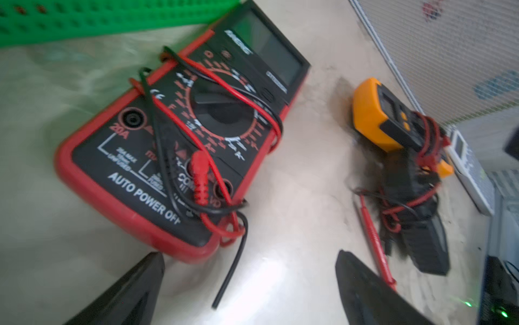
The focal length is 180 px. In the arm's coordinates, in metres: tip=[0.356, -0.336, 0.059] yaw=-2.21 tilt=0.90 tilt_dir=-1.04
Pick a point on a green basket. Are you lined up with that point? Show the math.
Green basket: at (38, 20)
Spot straight below the gripper: (228, 252)
Offset right in the picture ~ -0.119 m
Offset up in the picture ~ 0.115 m
Picture right, in the arm's axes = (cos(yaw), sin(yaw)) = (cos(-2.21), sin(-2.21)) = (-0.597, -0.803)
Picture up, in the arm's axes = (-sin(yaw), cos(yaw)) = (0.803, -0.597)
Move = offset right * picture right + offset up * picture up = -0.119 * (-0.597, -0.803) + 0.115 * (0.803, -0.597) = (0.163, 0.027) m
Target = tip + move = (0.356, -0.336) + (0.163, 0.027) = (0.519, -0.309) m
Distance to move = sqrt(0.163**2 + 0.027**2) = 0.165 m
Lined up (within 0.02 m)? 0.165 >= 0.02, so no
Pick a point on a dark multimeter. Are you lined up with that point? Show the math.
Dark multimeter: at (386, 122)
Spot straight below the gripper: (228, 252)
Offset right in the picture ~ 0.154 m
Offset up in the picture ~ 0.110 m
Picture right, in the arm's axes = (cos(yaw), sin(yaw)) = (cos(-2.21), sin(-2.21)) = (-0.597, -0.803)
Picture up, in the arm's axes = (-sin(yaw), cos(yaw)) = (0.803, -0.597)
Move = offset right * picture right + offset up * picture up = 0.154 * (-0.597, -0.803) + 0.110 * (0.803, -0.597) = (-0.004, -0.189) m
Target = tip + move = (0.356, -0.336) + (-0.004, -0.189) = (0.352, -0.525) m
Distance to move = sqrt((-0.004)**2 + (-0.189)**2) = 0.189 m
Lined up (within 0.02 m)? 0.189 >= 0.02, so no
